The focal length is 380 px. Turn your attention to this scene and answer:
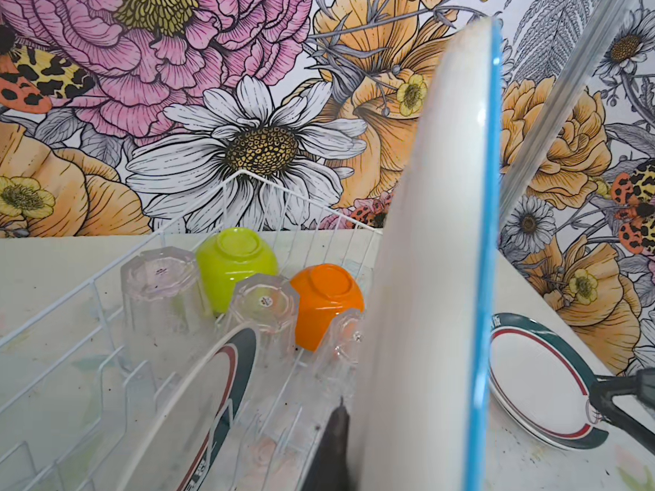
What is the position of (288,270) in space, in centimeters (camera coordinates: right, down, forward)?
(-5.5, 3.2, 58.7)

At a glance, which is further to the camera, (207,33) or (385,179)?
(385,179)

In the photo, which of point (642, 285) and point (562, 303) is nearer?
point (642, 285)

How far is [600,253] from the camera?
66.2 centimetres

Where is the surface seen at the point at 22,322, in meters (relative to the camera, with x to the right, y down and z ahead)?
(-0.305, 0.070, 0.439)

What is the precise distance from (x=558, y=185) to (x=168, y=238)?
732 millimetres

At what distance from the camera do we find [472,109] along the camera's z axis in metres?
0.063

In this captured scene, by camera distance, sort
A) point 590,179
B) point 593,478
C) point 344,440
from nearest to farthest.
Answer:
point 344,440
point 593,478
point 590,179

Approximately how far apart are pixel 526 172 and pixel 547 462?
0.548 meters

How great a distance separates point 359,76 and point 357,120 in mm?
68

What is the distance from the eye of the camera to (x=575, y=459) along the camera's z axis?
45.8cm

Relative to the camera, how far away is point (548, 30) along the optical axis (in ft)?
1.975

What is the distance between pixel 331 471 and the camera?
0.076 metres

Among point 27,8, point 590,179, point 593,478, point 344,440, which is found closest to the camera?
point 344,440

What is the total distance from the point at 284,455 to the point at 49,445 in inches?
7.65

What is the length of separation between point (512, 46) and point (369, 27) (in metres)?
0.282

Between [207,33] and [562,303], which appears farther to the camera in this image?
[562,303]

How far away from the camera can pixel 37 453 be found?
1.180 ft

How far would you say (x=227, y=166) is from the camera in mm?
571

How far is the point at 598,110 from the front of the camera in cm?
64.2

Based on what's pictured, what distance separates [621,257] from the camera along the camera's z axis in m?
0.629

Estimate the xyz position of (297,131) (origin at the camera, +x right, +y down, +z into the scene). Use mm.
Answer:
(-42, -163, 571)

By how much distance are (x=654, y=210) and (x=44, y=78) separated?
34.49 inches
